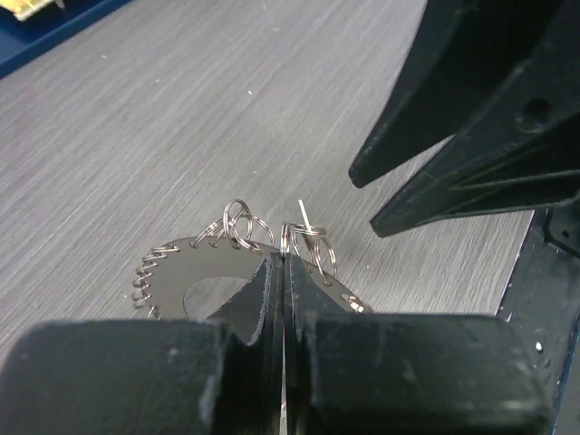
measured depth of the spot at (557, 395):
10.3 inches
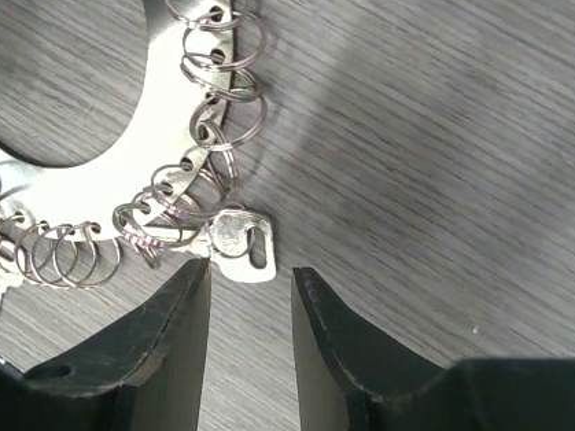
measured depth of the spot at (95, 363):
3.1 inches
